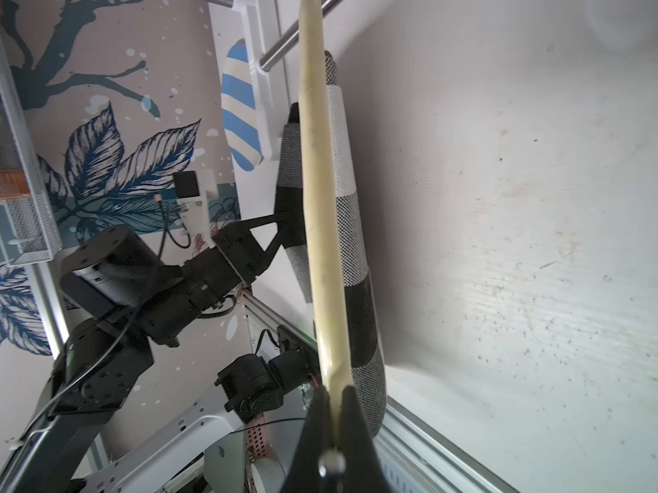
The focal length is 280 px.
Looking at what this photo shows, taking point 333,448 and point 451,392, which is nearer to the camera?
point 333,448

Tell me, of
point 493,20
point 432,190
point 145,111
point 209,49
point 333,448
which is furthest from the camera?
point 209,49

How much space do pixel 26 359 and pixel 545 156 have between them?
32.99 inches

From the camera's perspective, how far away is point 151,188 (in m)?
0.61

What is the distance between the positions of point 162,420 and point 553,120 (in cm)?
90.4

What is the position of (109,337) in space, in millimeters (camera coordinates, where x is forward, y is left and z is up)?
(287, 223, -87)

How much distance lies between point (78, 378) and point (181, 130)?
0.52 m

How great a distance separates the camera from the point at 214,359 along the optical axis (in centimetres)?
75.7

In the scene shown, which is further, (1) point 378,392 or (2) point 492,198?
(1) point 378,392

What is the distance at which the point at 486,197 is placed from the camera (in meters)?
0.22

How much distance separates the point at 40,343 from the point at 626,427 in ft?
2.74

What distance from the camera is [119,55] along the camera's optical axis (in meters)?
0.54

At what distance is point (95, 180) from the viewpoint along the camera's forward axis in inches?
21.73

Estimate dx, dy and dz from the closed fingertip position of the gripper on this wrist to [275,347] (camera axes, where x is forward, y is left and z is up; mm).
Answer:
(542, 123, -166)

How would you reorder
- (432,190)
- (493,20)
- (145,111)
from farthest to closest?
1. (145,111)
2. (432,190)
3. (493,20)

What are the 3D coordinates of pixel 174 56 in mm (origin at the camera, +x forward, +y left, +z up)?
(598, 331, 381)

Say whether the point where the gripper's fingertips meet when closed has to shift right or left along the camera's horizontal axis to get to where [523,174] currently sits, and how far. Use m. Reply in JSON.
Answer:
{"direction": "right", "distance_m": 0.138}

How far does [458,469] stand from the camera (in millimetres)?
301

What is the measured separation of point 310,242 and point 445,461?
1.144 ft

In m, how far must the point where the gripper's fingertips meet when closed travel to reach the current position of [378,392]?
0.18

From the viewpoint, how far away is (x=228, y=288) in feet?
1.09

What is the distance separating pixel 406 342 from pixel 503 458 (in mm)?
125

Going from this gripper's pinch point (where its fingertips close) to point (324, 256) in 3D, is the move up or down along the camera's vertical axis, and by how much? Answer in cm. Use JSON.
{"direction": "up", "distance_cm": 4.7}

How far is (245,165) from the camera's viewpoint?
0.56 meters

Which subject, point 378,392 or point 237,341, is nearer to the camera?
point 378,392

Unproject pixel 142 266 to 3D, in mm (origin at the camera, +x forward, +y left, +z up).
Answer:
(272, 180, -18)

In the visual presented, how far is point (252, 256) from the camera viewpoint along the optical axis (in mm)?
335
